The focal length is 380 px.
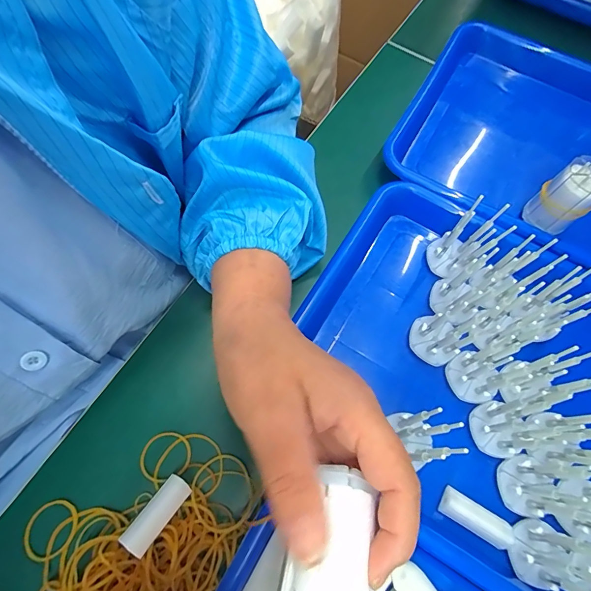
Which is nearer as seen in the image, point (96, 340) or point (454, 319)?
point (96, 340)

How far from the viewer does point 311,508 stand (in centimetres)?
14.7

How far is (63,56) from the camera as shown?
16.6 centimetres

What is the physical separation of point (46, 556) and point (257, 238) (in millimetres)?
238

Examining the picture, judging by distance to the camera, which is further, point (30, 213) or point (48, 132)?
point (30, 213)

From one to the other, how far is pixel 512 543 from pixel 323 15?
50.9 centimetres

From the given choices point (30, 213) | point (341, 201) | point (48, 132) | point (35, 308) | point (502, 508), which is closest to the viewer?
point (48, 132)

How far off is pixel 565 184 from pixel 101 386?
39.3cm

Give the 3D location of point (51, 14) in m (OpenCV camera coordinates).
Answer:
(-0.095, -0.109, 0.149)

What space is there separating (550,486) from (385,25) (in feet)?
2.353

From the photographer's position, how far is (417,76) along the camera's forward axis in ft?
1.436

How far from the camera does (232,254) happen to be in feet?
0.793

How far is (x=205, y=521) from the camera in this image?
0.239 meters

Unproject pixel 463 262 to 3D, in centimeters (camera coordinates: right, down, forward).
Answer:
(14.0, -2.7, 31.8)

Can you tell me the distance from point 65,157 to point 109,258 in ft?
0.228

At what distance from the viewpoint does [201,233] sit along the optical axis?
0.866 ft

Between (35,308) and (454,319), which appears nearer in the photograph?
(35,308)

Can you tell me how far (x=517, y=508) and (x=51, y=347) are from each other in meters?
0.311

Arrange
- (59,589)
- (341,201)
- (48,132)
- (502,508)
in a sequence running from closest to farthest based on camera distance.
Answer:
(48,132) → (59,589) → (502,508) → (341,201)

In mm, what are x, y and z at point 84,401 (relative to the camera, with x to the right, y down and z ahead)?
(-153, 77, 277)

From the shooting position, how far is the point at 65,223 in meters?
0.190

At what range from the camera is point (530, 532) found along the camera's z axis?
25.2 centimetres

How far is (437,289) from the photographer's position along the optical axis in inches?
12.33
